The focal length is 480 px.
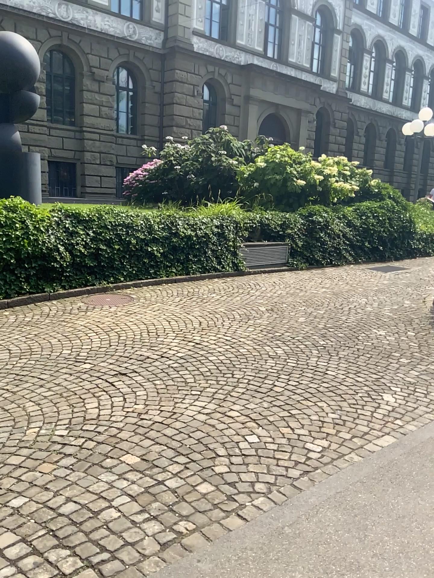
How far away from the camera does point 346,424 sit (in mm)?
3414

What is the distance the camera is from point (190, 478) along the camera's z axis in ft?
8.47

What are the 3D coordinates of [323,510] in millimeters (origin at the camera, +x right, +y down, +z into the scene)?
(527, 1121, 2365)

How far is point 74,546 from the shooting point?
79.1 inches

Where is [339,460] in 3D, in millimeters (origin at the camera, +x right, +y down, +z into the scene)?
(740, 1073, 2895)

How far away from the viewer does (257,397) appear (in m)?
3.81

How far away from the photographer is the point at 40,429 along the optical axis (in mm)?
3174

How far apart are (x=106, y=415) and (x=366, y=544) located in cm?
193

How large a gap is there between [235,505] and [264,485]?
0.26 metres

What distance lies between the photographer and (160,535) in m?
2.11

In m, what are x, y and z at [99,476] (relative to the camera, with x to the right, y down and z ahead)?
(-0.62, 1.03, 2.56)

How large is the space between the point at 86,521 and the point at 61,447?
806mm

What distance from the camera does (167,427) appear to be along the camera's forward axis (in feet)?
10.5

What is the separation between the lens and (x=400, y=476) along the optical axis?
2742mm

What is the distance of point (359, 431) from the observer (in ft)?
10.9
